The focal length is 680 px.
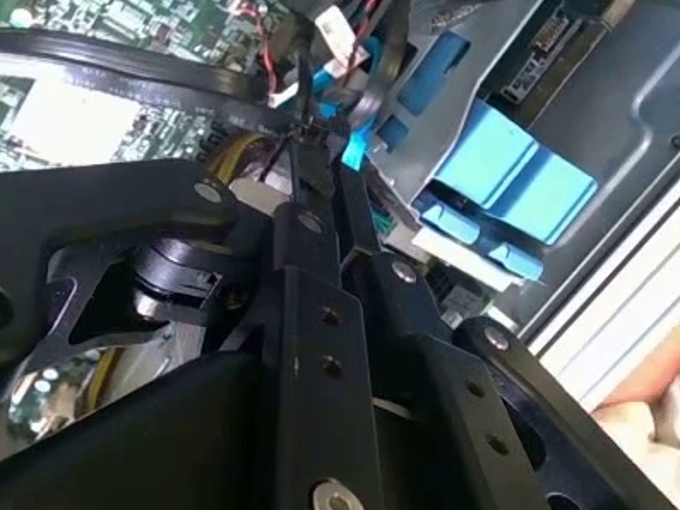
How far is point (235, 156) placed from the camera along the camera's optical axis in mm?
260

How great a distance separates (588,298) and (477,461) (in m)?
0.167

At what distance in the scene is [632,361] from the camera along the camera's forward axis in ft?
1.752

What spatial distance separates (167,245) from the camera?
10.3 cm

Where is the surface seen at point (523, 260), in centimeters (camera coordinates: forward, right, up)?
(22.5, 5.9, -0.2)

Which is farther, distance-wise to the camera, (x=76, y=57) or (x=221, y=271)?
(x=76, y=57)

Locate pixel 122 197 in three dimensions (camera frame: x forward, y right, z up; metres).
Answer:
(0.096, -0.032, 0.008)

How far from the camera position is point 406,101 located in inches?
9.17

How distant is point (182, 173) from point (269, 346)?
3.8 centimetres

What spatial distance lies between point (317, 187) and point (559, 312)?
13.0 centimetres

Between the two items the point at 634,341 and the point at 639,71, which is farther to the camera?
the point at 634,341

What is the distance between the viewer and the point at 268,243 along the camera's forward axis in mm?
111

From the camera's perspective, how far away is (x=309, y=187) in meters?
0.135

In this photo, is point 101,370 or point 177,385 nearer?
point 177,385

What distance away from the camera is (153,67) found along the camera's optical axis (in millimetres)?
165

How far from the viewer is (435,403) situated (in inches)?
3.52

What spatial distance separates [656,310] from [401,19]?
37.9 centimetres

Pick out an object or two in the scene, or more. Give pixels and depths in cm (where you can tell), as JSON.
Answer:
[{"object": "flat black wire", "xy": [115, 64]}, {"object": "disk", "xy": [542, 64], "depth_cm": 20.1}]
